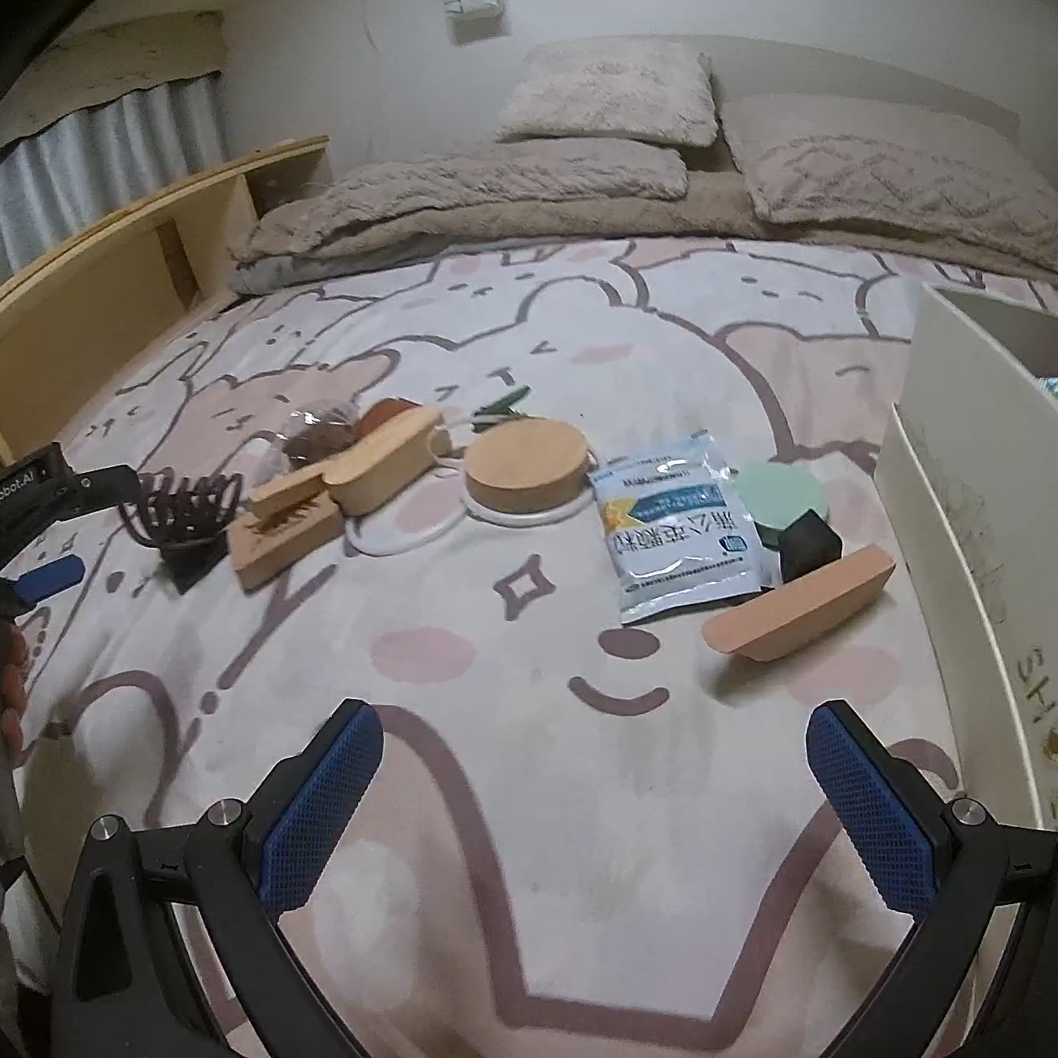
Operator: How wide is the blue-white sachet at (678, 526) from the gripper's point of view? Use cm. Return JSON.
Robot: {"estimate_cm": 6.7}
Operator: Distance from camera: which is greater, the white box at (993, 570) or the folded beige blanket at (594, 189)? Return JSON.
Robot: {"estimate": "folded beige blanket"}
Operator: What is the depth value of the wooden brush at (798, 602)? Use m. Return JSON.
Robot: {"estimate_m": 0.172}
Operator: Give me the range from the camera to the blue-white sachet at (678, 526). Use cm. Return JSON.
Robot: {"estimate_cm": 22.1}
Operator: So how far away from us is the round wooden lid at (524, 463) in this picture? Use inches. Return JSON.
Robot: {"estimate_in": 10.0}
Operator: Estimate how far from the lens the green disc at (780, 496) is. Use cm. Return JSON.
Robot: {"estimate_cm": 23.0}
